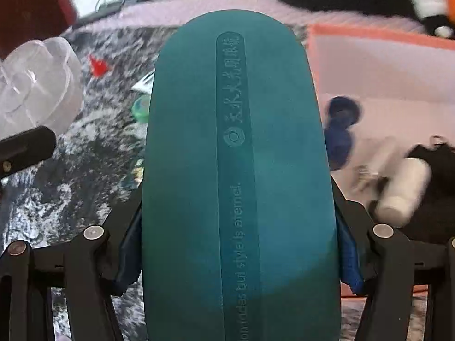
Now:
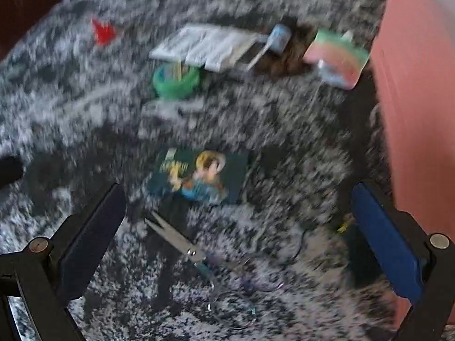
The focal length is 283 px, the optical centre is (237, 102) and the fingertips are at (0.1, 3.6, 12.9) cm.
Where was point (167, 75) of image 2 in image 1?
[143, 105]
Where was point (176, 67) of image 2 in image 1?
[149, 99]
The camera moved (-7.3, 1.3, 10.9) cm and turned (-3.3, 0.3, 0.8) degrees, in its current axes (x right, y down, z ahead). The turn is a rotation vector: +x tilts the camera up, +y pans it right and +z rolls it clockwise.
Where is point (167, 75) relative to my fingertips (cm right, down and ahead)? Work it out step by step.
Same point in image 1: (143, 105)
Lens distortion: too large to triangulate
Estimated depth ≈ 33.1 cm
Right of the camera ≈ -8.4 cm
Down from the camera ≈ -3.3 cm
Offset = (right, down, depth) − fingertips = (-8.4, -3.3, 33.1) − (0.1, 3.6, 12.9) = (-8.5, -6.9, 20.2) cm
If I closed now, would that point be between the fingertips? no
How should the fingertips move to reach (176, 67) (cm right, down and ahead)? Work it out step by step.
Same point in image 1: (149, 99)
Lens distortion: too large to triangulate
Estimated depth ≈ 33.9 cm
Right of the camera ≈ -7.5 cm
Down from the camera ≈ -4.3 cm
Offset = (right, down, depth) − fingertips = (-7.5, -4.3, 33.9) − (0.1, 3.6, 12.9) = (-7.6, -7.9, 21.0) cm
If I closed now, would that point be between the fingertips? no
